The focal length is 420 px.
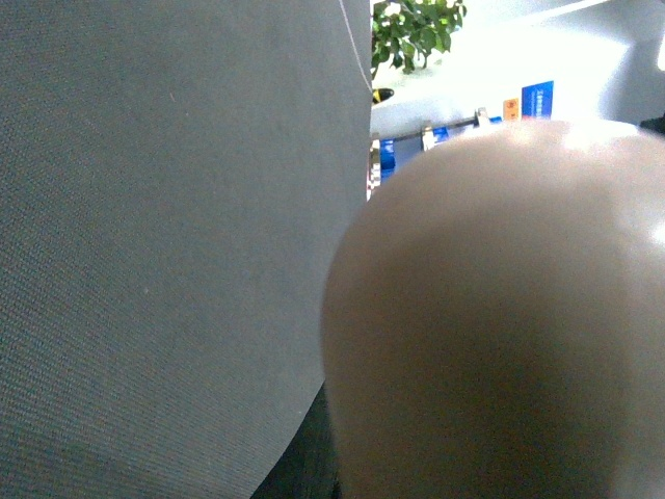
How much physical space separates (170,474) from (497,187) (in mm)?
254

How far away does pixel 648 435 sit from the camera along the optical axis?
0.198 feet

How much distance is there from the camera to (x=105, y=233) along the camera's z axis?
0.224m

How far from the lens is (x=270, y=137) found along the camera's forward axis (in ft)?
1.556

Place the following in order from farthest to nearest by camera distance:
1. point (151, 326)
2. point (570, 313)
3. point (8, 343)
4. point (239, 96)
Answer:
point (239, 96) → point (151, 326) → point (8, 343) → point (570, 313)

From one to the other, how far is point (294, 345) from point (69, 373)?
0.256 meters

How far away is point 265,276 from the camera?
39.8cm

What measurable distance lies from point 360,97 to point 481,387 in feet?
3.469

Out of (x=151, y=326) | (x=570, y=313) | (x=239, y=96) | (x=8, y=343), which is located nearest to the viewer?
(x=570, y=313)

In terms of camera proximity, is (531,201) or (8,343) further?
(8,343)

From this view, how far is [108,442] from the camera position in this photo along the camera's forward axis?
0.670 ft

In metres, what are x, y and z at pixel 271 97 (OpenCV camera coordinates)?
(-0.085, -0.196, 0.501)

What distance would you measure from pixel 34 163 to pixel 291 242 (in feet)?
0.980

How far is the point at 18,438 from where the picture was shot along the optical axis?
0.545 feet

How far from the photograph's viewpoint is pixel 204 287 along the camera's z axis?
0.987ft

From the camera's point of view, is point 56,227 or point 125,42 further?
point 125,42

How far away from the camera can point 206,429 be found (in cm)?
27.4

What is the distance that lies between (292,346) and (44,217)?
272 mm

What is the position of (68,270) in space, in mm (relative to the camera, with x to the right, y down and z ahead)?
(-132, 5, 199)

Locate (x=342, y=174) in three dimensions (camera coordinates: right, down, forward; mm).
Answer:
(0, -155, 759)

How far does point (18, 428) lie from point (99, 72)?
0.193 meters

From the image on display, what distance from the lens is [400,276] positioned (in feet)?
0.218
